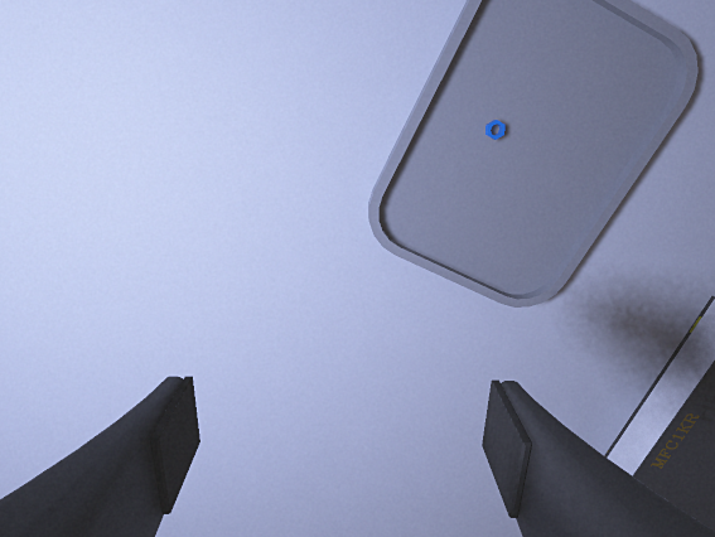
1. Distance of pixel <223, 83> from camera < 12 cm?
No.
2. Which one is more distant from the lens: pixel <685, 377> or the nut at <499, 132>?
It's pixel <685, 377>.
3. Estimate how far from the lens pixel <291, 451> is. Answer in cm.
Pixel <291, 451> sits about 34.5 cm away.
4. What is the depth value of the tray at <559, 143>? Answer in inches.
About 10.6 in.
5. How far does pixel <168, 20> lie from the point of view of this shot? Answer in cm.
About 24.2 cm from the camera.
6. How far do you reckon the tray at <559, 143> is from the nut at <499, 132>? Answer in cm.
About 3.7 cm.
